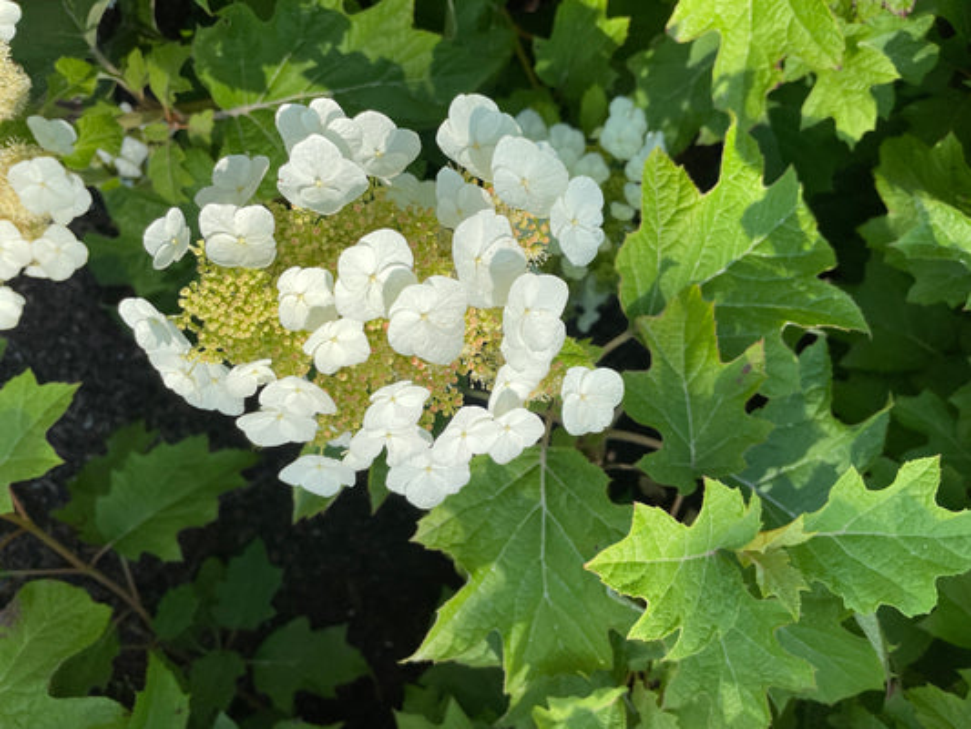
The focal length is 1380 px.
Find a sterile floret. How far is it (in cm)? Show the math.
Position in the image: (237, 236)
Endpoints: (199, 219), (275, 250)
Apparent size = √((275 − 199)² + (250 − 219)²) = 82 px
Actual size ≈ 3.2 cm
Depth = focal length × actual size / apparent size = 1380 × 3.2 / 82 = 53.9 cm
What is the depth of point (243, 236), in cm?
53.6
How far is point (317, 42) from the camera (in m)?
0.68
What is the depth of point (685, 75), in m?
0.76
